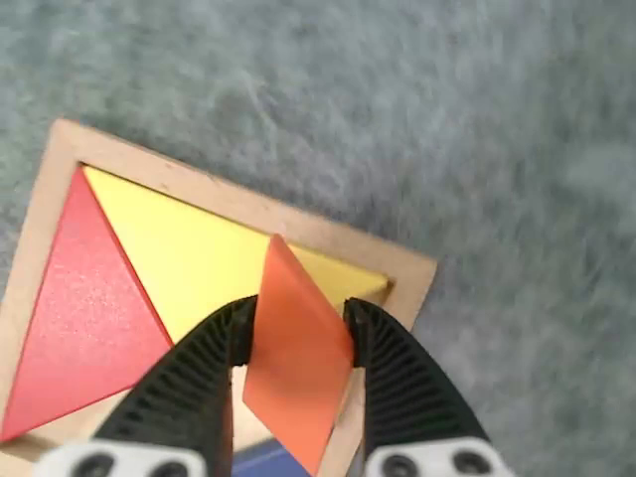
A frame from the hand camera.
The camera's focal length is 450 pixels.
- direct distance point (209, 235)–point (494, 147) (centimetres): 9
- depth to point (209, 235) (centimetres): 14
- which nearer point (396, 68) or point (500, 448): point (396, 68)
- point (494, 147) camera range (centimetres): 14
